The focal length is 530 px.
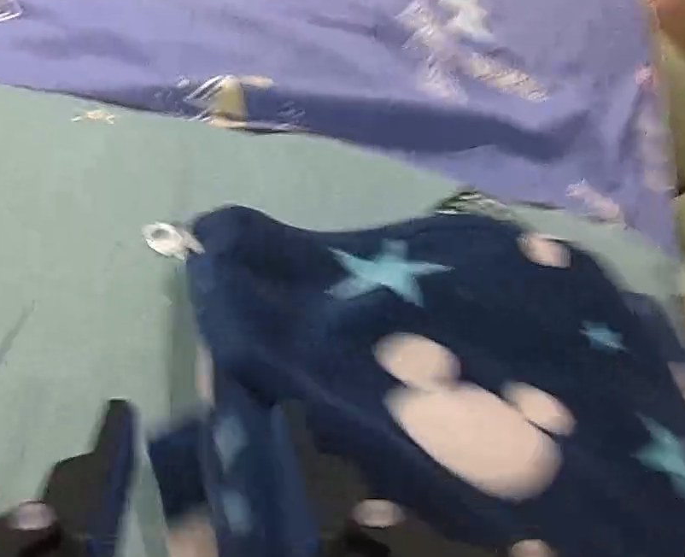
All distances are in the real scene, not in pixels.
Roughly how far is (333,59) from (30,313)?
20.00 inches

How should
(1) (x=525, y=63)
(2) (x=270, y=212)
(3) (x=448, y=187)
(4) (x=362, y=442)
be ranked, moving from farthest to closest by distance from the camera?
(1) (x=525, y=63)
(3) (x=448, y=187)
(2) (x=270, y=212)
(4) (x=362, y=442)

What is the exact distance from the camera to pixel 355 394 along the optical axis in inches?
8.96

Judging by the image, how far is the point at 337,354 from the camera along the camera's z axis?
0.238 m

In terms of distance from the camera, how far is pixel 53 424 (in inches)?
7.00

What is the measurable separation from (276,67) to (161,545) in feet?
1.716

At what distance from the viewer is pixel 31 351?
19.7cm

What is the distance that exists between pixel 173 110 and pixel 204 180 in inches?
7.52

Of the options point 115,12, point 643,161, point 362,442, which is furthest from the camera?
point 643,161

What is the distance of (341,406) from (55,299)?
0.141 meters

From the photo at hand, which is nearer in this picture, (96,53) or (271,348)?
(271,348)

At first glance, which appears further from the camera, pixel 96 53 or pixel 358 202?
pixel 96 53

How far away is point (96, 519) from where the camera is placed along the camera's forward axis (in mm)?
71

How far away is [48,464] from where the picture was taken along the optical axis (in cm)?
16.5

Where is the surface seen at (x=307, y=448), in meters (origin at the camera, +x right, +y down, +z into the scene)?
(-0.006, 0.033, 0.099)

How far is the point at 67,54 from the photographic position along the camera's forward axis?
469 mm

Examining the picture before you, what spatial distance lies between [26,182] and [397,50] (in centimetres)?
54.6

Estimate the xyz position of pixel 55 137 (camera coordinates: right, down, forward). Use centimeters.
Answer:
(-18.9, -9.8, 30.7)

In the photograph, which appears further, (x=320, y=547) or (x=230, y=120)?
(x=230, y=120)

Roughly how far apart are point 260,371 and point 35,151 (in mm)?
221

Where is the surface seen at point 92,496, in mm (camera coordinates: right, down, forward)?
(-40, 38, 76)

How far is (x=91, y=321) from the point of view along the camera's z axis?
21.7 cm

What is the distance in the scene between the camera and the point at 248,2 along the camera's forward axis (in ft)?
1.968
